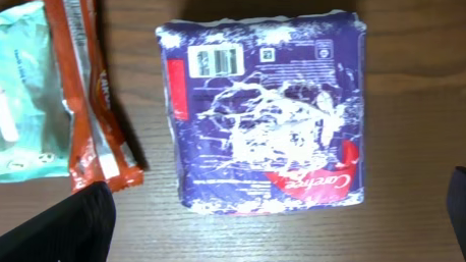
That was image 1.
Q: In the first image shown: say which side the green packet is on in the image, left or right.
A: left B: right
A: A
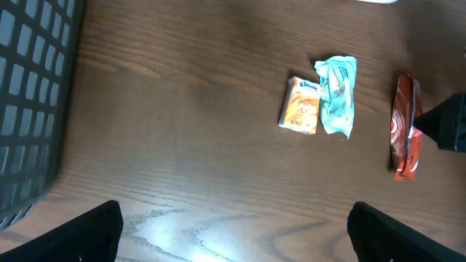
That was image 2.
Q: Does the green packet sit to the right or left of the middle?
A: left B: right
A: B
